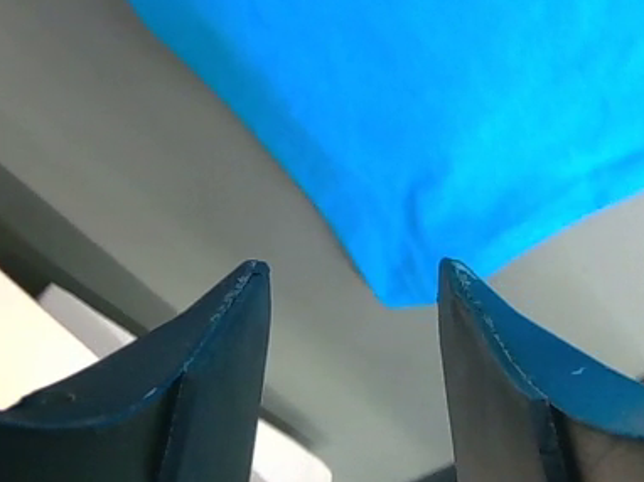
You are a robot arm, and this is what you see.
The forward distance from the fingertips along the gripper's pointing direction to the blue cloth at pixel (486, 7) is 7 cm.
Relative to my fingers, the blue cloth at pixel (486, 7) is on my right.
